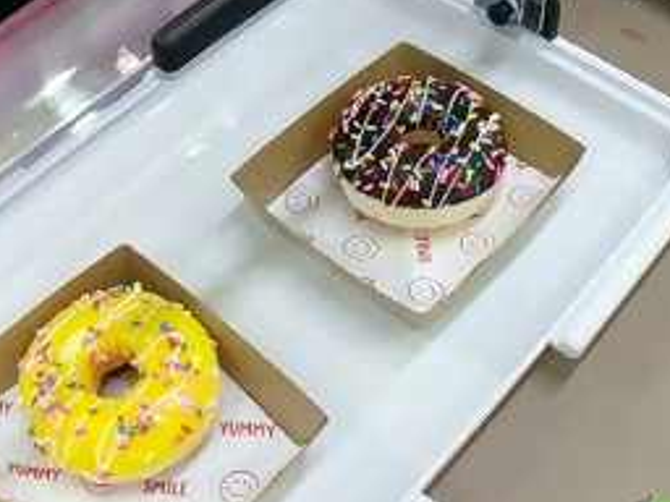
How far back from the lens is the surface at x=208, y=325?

17.4 inches

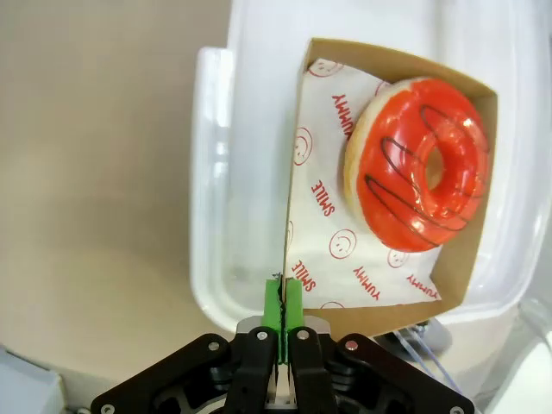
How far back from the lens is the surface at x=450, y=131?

5.7 inches

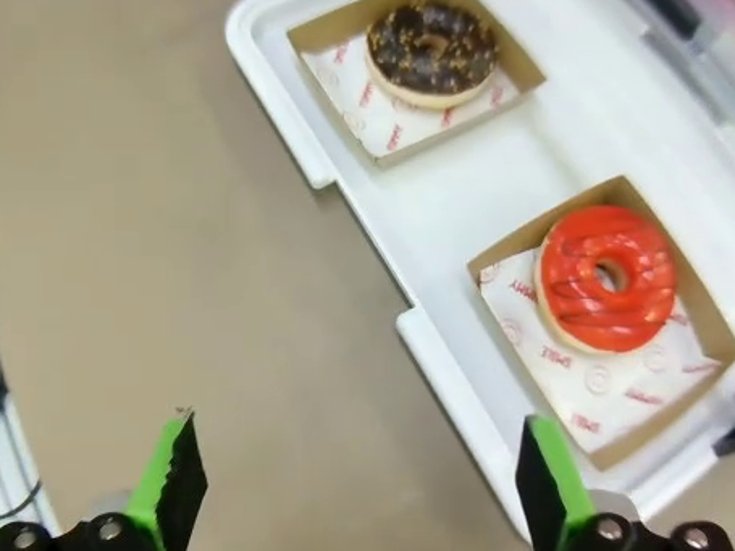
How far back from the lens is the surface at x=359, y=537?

12.7 inches

